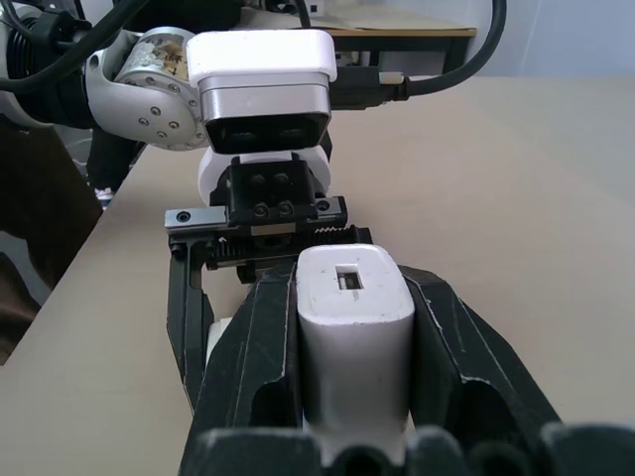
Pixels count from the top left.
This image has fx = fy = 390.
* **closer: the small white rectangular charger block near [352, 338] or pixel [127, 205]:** The small white rectangular charger block near [352, 338]
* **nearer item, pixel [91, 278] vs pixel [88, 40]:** Pixel [88, 40]
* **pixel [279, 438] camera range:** 49 millimetres
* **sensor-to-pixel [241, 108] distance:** 120 millimetres
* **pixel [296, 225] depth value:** 165 millimetres
